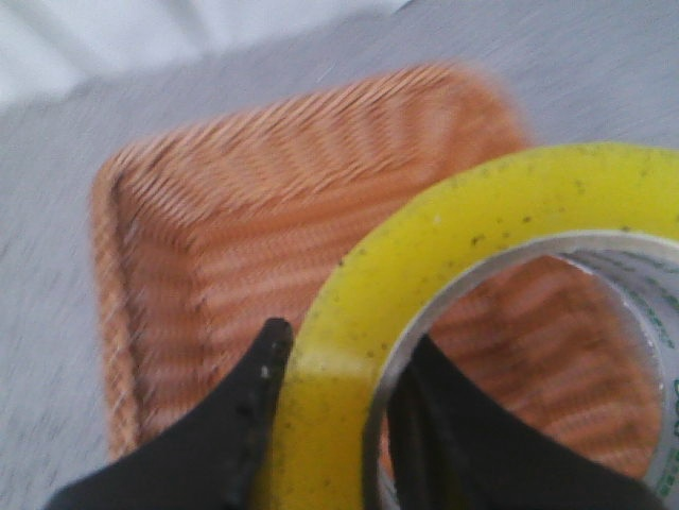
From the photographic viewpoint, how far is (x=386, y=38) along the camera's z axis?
1.297 feet

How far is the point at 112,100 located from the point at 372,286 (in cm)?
36.6

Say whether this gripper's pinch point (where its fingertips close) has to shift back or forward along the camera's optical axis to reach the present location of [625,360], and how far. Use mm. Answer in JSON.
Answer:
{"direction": "forward", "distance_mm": 115}

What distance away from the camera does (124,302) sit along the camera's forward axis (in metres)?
0.276

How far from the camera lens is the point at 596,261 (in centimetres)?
11.7

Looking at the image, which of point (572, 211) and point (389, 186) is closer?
point (572, 211)

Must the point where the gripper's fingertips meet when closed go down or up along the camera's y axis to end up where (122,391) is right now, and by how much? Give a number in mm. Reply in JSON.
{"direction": "down", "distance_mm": 43}

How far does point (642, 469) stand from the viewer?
215 mm

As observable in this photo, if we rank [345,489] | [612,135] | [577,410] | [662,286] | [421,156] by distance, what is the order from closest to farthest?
[345,489]
[662,286]
[577,410]
[421,156]
[612,135]

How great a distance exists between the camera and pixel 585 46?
1.241 feet

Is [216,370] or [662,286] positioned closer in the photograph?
[662,286]

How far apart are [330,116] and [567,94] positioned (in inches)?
7.00

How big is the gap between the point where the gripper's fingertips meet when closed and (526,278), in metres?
0.177

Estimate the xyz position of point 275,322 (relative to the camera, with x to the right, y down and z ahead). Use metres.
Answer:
(-0.014, 0.019, 0.114)

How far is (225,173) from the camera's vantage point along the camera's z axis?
0.313m

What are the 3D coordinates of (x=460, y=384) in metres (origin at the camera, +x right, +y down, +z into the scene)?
(0.019, 0.024, 0.084)

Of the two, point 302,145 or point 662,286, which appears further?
point 302,145

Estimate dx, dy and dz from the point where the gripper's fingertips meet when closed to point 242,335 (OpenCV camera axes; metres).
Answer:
(-0.057, 0.027, 0.193)

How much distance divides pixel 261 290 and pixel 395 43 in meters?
0.212

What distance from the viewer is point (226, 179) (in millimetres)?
316

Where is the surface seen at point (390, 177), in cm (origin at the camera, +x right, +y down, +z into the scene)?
(3.3, -3.6, 33.6)

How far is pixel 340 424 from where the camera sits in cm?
8.3

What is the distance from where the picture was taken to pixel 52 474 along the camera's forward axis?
0.296 metres

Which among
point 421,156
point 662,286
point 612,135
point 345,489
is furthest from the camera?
point 612,135

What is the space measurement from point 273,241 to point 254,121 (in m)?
0.076

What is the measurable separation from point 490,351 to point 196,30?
28.3cm
